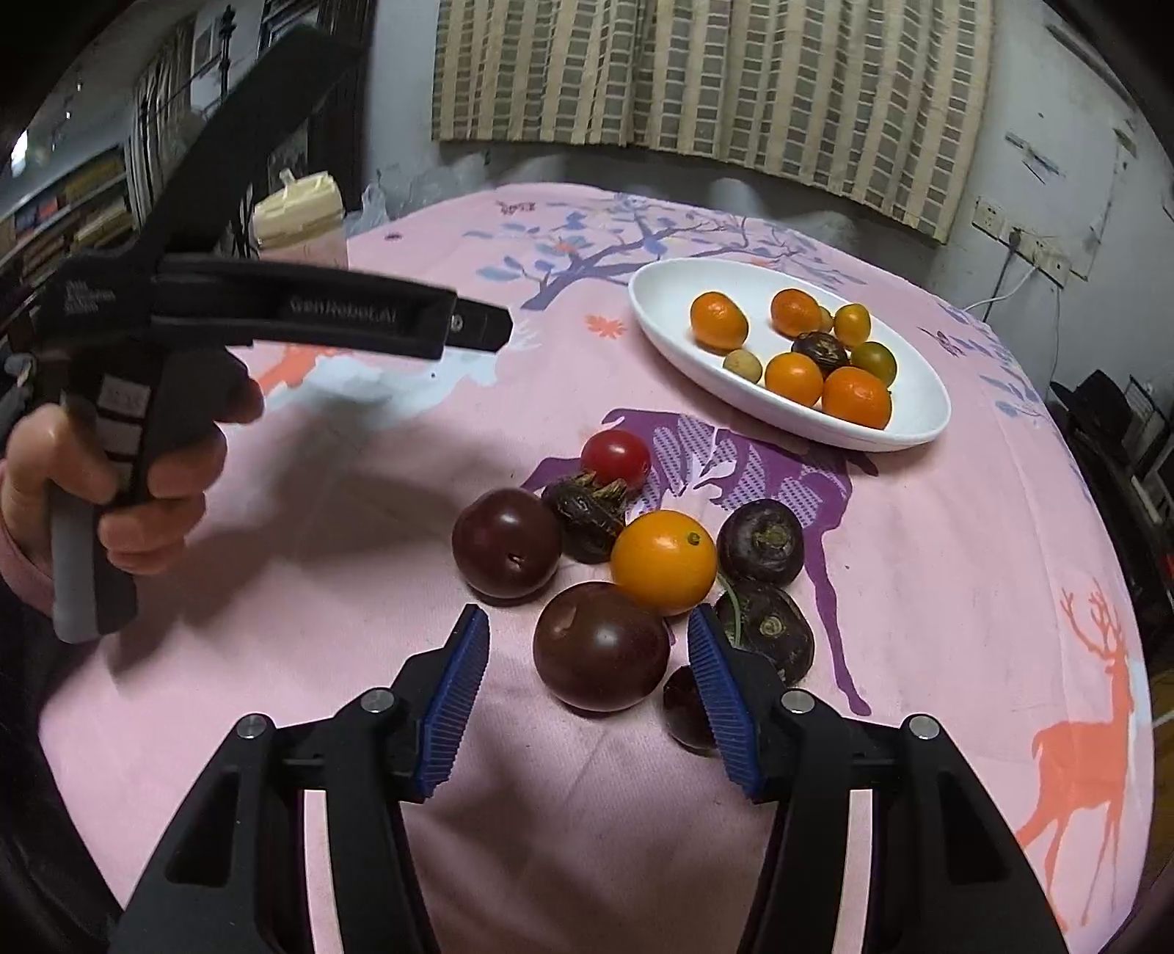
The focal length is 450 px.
To get to the dark purple tomato at (601, 650), does the plate at (662, 293) need to travel up or down in the frame? Answer: down
The plate at (662, 293) is fixed. To meet it, should the dark purple tomato at (601, 650) go farther from the camera or closer to the camera? Reply with one of those two words. Answer: farther
Is the dark purple tomato at (601, 650) less than 8.7 cm wide from edge to edge? Answer: Yes
